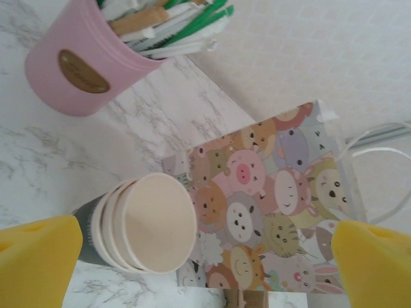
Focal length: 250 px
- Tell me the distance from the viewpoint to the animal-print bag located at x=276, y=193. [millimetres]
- around 299 mm
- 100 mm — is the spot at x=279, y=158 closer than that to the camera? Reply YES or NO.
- NO
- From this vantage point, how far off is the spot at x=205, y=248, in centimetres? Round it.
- around 37 cm
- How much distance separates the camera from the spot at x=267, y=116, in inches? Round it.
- around 33 in
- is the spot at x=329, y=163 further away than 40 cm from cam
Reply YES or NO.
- NO
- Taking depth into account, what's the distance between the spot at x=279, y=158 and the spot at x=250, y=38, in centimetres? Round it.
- around 38 cm
